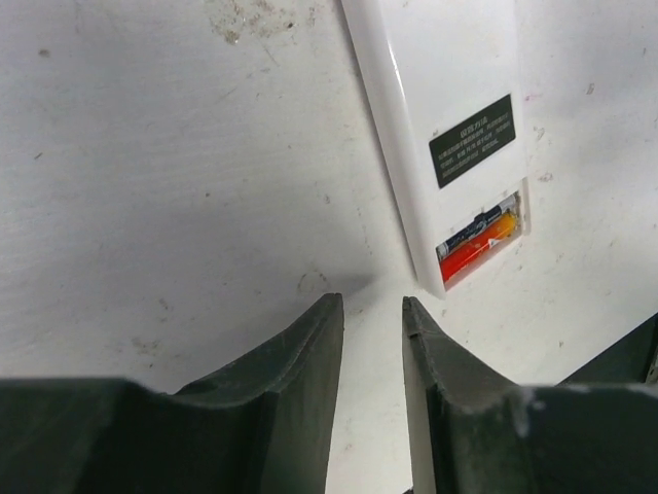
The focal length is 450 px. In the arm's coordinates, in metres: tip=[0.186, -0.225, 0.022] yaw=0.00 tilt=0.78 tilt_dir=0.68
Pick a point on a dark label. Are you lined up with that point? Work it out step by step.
Dark label: pixel (467, 144)
Spot straight below the gripper: (348, 285)
Gap right in the picture ≈ 0.035 m
Gap up in the picture ≈ 0.050 m
Picture right, in the arm's axes = (cos(yaw), sin(yaw)) = (cos(0.00), sin(0.00)) = (1.000, 0.000)
Picture up, in the arm's axes = (-sin(yaw), cos(yaw)) = (0.000, 1.000)
Move = gap right × picture right + gap up × picture up = 0.035 × (1.000, 0.000) + 0.050 × (0.000, 1.000) = (0.035, 0.050) m
New position = tip + move = (0.186, -0.225) + (0.035, 0.050) = (0.221, -0.175) m
Length of the move = √(0.035² + 0.050²) = 0.061 m
Lined up (within 0.02 m)? 0.061 ≥ 0.02, so no
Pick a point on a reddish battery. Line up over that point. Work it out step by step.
Reddish battery: pixel (470, 251)
Spot straight below the gripper: (348, 285)
Gap right in the picture ≈ 0.048 m
Gap up in the picture ≈ 0.006 m
Picture right, in the arm's axes = (cos(yaw), sin(yaw)) = (cos(0.00), sin(0.00)) = (1.000, 0.000)
Picture up, in the arm's axes = (-sin(yaw), cos(yaw)) = (0.000, 1.000)
Move = gap right × picture right + gap up × picture up = 0.048 × (1.000, 0.000) + 0.006 × (0.000, 1.000) = (0.048, 0.006) m
New position = tip + move = (0.186, -0.225) + (0.048, 0.006) = (0.234, -0.219) m
Length of the move = √(0.048² + 0.006²) = 0.048 m
Lined up before the move (within 0.02 m)? 0.048 ≥ 0.02, so no
